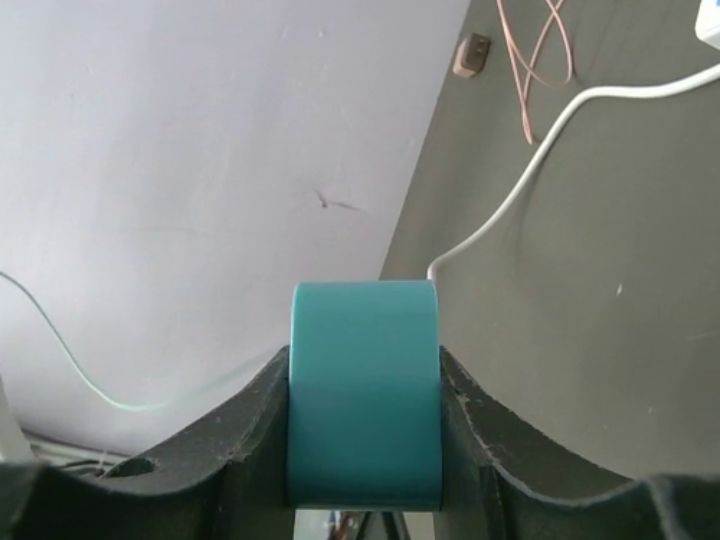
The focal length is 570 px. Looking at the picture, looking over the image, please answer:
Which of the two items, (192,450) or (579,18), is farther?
(579,18)

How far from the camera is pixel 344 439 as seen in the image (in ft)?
0.361

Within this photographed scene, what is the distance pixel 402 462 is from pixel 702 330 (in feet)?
0.726

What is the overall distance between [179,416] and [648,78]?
3.030 feet

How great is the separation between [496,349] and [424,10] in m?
0.636

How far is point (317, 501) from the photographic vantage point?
11.0 cm

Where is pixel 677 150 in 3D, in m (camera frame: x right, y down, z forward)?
(0.181, -0.068, 0.314)

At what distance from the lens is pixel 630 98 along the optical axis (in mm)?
373

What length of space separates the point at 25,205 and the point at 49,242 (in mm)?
67

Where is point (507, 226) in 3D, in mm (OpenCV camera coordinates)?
(134, -39, 508)

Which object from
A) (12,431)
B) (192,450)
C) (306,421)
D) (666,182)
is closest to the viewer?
(192,450)

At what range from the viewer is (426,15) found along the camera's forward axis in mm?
892

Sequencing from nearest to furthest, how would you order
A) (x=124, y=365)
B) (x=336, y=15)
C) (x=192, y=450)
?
(x=192, y=450)
(x=336, y=15)
(x=124, y=365)

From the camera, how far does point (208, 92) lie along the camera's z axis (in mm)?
888

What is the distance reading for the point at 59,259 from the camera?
929 millimetres

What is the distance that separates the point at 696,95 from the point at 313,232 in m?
0.706

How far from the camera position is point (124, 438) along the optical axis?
1.022 meters

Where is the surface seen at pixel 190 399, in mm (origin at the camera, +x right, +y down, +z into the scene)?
(-302, 232, 1015)

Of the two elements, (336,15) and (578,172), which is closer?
(578,172)

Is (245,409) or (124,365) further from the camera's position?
(124,365)

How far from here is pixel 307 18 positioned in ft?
2.870

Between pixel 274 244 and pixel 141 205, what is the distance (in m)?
0.219

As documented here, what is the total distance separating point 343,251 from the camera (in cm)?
97.7
